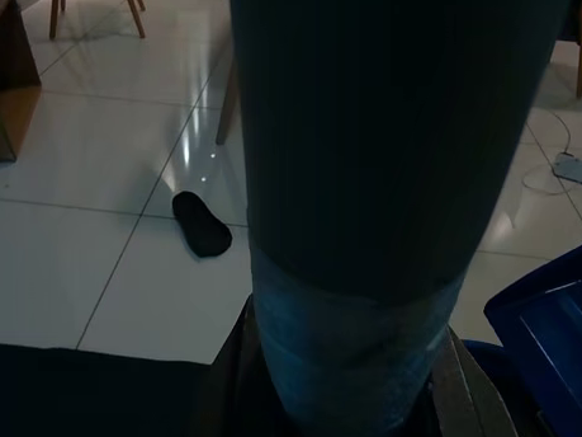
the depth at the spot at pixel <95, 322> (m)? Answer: 0.987 metres
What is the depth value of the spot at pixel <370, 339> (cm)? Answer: 5.8 centimetres
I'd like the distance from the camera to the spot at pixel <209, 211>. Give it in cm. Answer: 123.2 centimetres
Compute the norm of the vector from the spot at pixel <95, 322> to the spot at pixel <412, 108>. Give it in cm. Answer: 103.4 centimetres
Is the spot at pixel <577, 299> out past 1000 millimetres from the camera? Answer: No
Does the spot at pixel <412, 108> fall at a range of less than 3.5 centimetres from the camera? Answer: No
